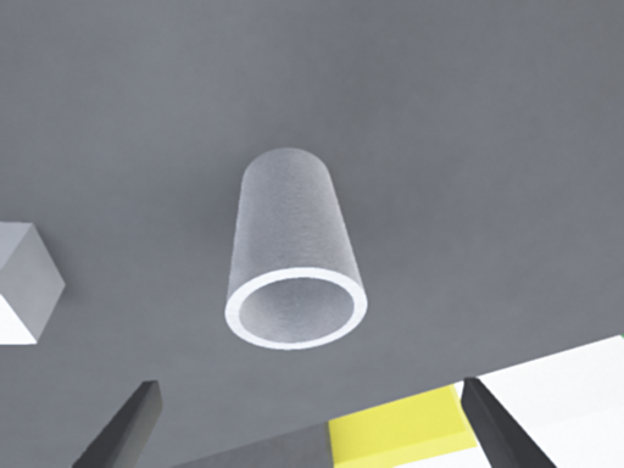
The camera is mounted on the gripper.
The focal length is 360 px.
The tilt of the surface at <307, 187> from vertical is 2 degrees.
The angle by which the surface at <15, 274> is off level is 90 degrees.
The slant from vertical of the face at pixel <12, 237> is 0 degrees.
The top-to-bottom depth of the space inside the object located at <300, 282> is 7 centimeters.
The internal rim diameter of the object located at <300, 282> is 4 centimeters.
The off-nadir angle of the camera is 45 degrees.
